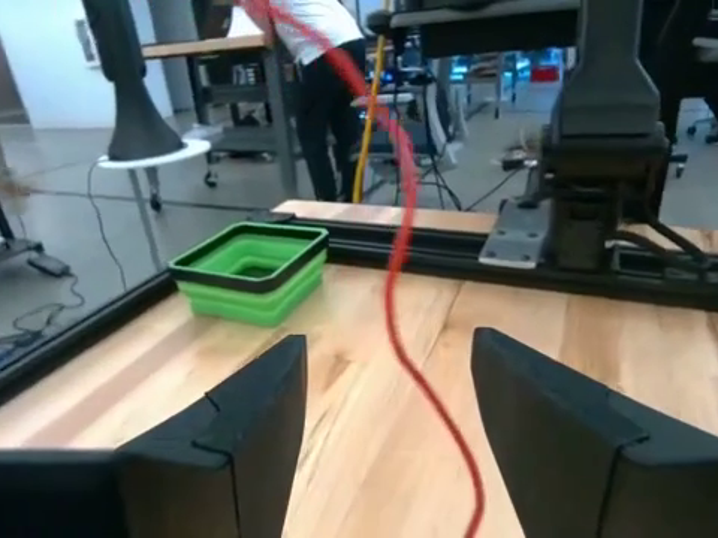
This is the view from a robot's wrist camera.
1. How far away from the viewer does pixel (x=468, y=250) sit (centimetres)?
49.3 centimetres from the camera.
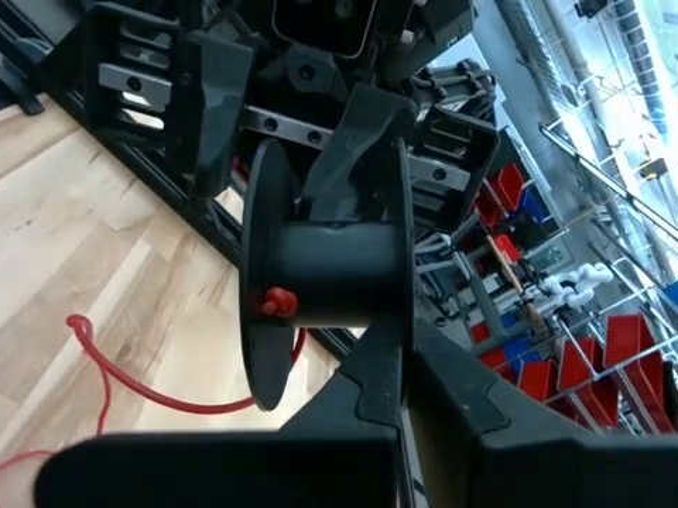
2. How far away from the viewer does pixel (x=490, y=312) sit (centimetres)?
372.5 centimetres from the camera.
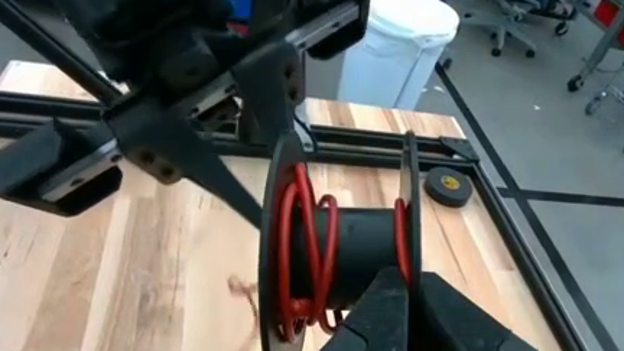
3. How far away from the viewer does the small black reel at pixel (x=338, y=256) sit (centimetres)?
11.7 centimetres from the camera.
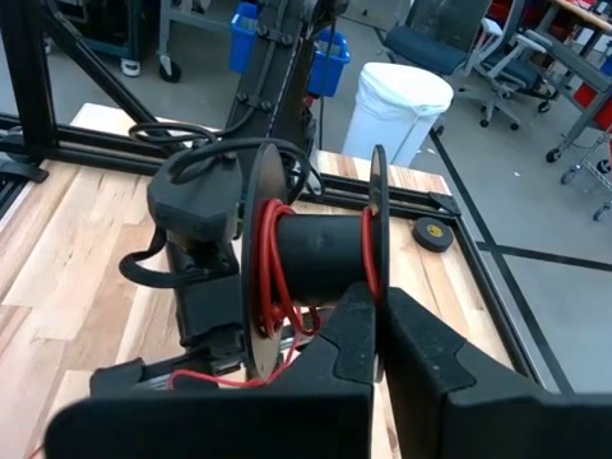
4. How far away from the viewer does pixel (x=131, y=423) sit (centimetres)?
3.6 centimetres from the camera.
